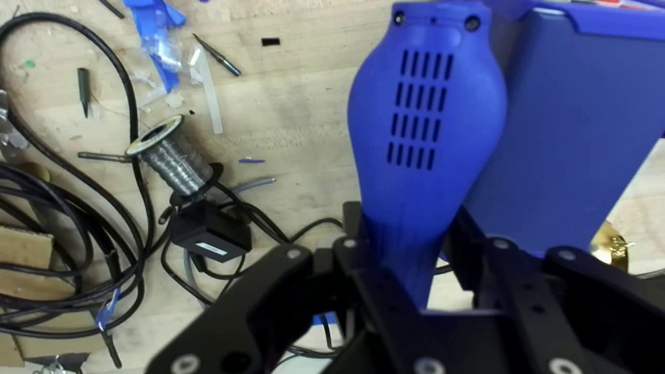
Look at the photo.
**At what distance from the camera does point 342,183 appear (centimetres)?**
around 36.8 cm

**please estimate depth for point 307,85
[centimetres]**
around 31.0 cm

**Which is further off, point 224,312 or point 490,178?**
point 490,178

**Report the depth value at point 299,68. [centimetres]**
around 30.1 cm

